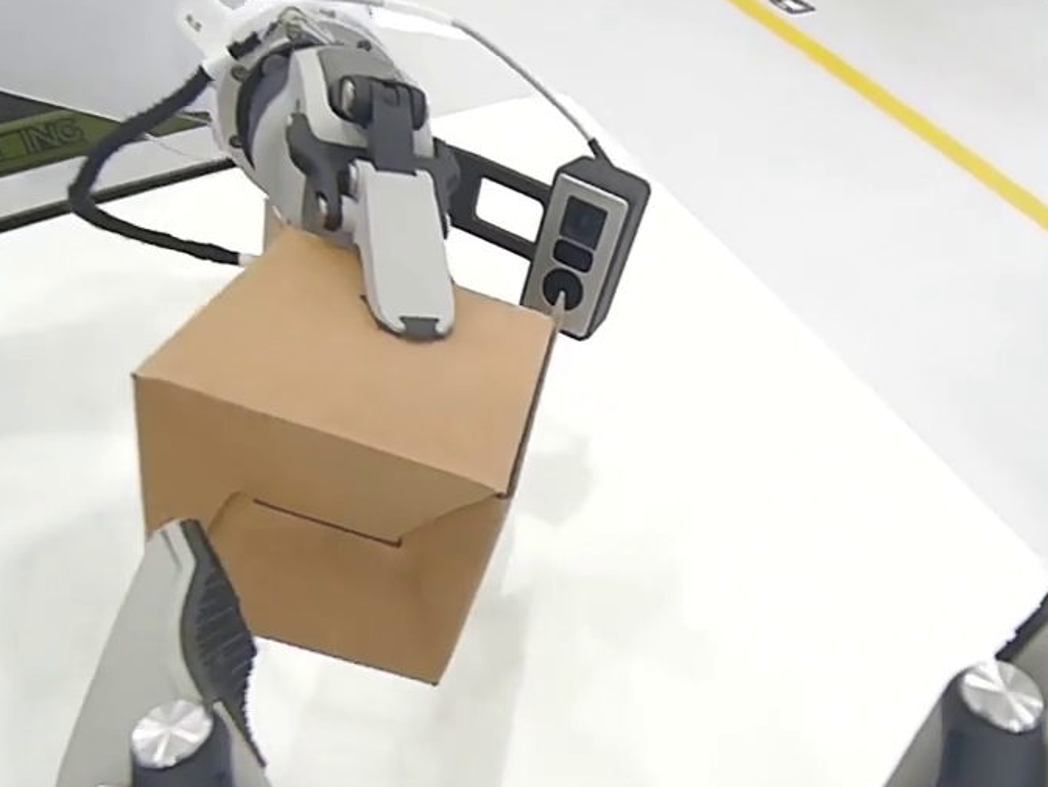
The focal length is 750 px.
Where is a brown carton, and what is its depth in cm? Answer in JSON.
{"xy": [349, 462], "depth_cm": 16.8}
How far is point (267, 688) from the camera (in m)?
0.36
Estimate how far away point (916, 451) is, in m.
0.49
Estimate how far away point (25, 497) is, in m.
0.39
